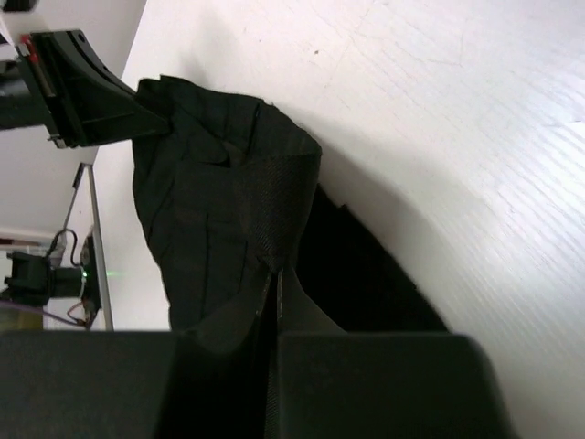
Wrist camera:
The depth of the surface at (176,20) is 50.0cm.
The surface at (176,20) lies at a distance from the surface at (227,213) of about 34.6cm.
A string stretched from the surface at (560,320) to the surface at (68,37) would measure 41.5cm.
